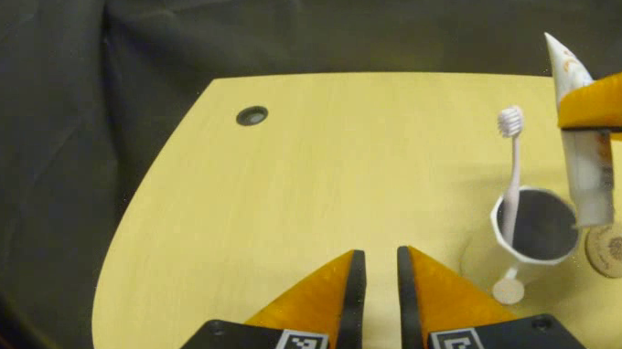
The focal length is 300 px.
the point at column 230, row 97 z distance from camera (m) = 0.537
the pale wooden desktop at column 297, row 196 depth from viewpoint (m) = 0.357
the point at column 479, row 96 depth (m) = 0.441
